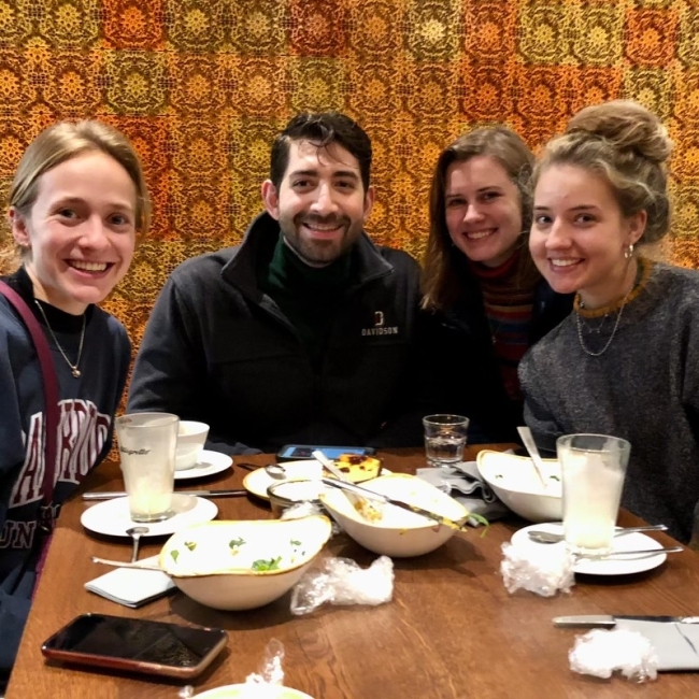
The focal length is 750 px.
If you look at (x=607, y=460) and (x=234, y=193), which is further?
(x=234, y=193)

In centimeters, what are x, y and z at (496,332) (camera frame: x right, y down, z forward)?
(41, -5, 211)

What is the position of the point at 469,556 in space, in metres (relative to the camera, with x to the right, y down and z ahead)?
(0.16, 0.28, 1.02)

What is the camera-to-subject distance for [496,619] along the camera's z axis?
84cm

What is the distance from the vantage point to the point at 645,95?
3.02 m

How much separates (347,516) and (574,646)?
338 mm

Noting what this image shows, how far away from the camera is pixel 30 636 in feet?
2.63

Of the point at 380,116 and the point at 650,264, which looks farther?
the point at 380,116

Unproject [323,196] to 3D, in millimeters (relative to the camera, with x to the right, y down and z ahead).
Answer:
(-73, -423, 2062)

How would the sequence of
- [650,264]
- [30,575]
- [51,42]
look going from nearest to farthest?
1. [30,575]
2. [650,264]
3. [51,42]

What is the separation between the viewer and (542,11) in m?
2.89

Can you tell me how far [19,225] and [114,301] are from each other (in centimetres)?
126

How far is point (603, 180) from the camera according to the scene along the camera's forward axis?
5.14 ft

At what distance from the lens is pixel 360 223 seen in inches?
85.0

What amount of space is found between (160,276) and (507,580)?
2156 mm

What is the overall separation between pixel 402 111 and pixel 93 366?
1.78 meters

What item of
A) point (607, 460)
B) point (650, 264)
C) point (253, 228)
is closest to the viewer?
point (607, 460)

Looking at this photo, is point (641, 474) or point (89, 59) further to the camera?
point (89, 59)

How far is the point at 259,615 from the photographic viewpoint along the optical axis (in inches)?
33.6

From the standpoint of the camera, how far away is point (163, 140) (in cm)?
273

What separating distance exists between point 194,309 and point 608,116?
3.70ft

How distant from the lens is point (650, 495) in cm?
145

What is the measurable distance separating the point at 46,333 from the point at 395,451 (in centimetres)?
74
